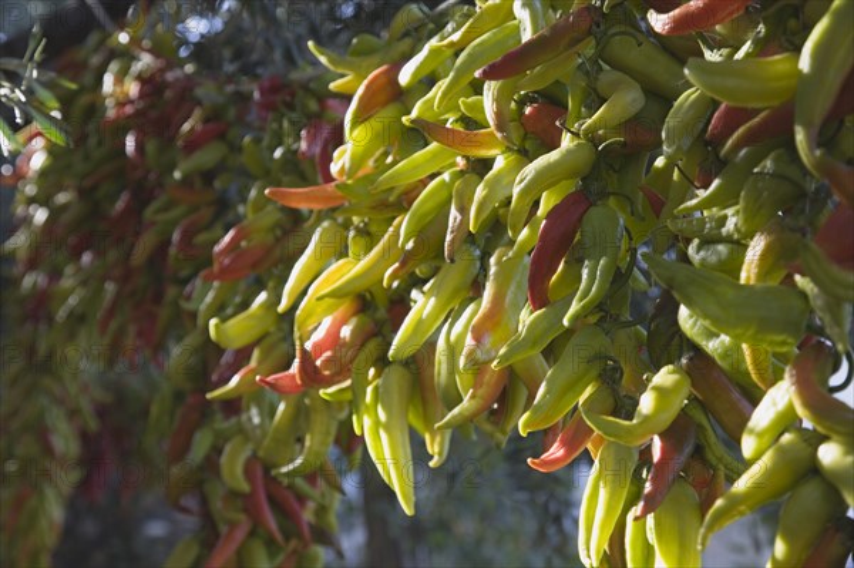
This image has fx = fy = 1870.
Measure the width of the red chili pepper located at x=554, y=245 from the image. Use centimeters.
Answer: Approximately 2 centimeters.
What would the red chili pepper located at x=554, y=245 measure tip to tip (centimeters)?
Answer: Approximately 9 centimeters.
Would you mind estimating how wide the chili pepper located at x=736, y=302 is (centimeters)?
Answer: Approximately 3 centimeters.
